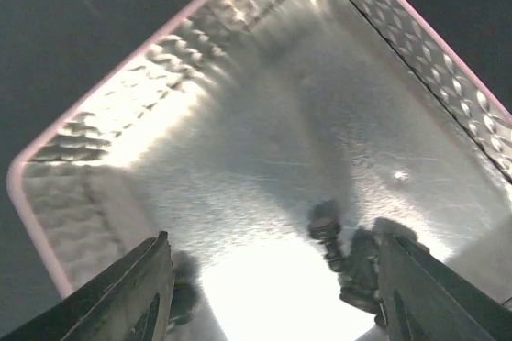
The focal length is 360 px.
In the photo, the black pawn at (325, 229) is found to the right of the gripper.
Only counting the approach direction, the black pawn at (325, 229) is forward of the fingertip plane by 55 mm.
